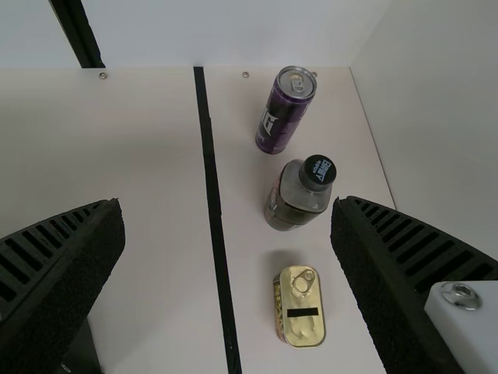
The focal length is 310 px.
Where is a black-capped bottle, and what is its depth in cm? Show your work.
Location: (299, 195)
Edges: (277, 181), (327, 206)
Span in pixels = √((327 - 277)² + (206 - 181)²) = 56 px
True span ≈ 6.8 cm
Depth = focal length × true span / span in pixels = 310 × 6.8 / 56 = 37.6 cm
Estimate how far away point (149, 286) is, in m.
0.420
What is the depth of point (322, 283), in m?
0.461
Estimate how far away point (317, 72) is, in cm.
62.0
